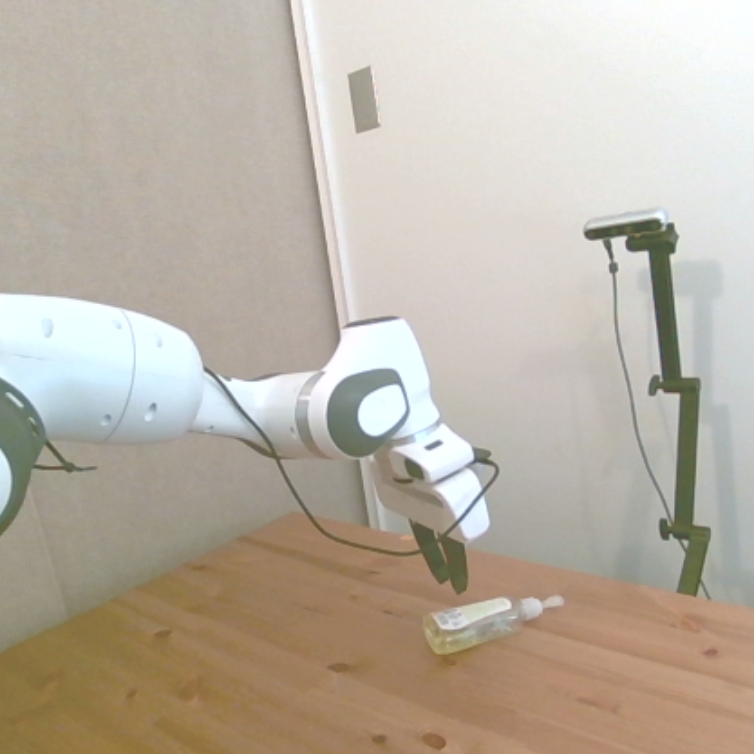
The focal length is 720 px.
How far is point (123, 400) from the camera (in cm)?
52.7
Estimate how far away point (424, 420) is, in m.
0.793
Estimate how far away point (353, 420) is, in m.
0.701
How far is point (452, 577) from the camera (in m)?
0.863
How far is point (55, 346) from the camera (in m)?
0.490
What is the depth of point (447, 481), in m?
0.768
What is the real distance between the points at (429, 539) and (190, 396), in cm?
41.0
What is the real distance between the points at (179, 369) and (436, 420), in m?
0.335
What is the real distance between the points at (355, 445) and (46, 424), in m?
0.294
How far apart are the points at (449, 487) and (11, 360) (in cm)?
43.7
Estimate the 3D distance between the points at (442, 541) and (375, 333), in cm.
26.2
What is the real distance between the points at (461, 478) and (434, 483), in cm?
3.0
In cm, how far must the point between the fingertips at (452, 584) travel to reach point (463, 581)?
2.7
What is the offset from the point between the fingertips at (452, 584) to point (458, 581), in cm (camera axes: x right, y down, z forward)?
0.5, -1.0, -2.7
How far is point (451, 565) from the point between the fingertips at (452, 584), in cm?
5.4
